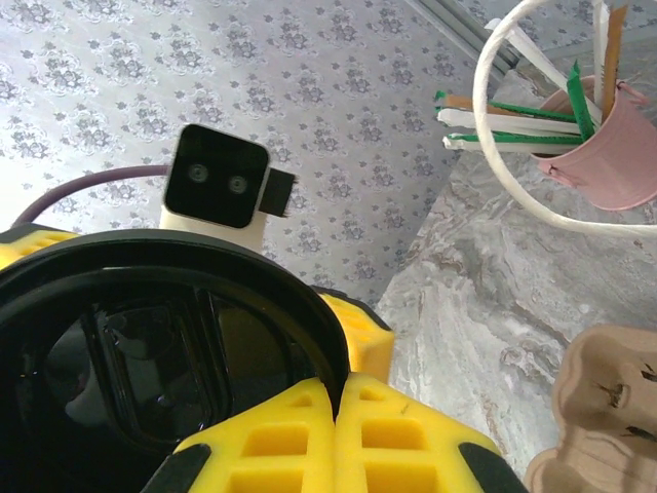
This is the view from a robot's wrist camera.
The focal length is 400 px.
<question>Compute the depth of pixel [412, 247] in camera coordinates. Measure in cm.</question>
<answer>74.2 cm</answer>
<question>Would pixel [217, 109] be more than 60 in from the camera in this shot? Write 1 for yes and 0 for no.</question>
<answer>0</answer>
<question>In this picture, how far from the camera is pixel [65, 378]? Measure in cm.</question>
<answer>8.9 cm</answer>
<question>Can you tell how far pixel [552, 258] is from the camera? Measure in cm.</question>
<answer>47.8 cm</answer>
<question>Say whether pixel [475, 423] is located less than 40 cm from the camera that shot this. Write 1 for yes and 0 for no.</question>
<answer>0</answer>
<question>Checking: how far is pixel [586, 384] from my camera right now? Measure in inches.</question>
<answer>13.5 in</answer>
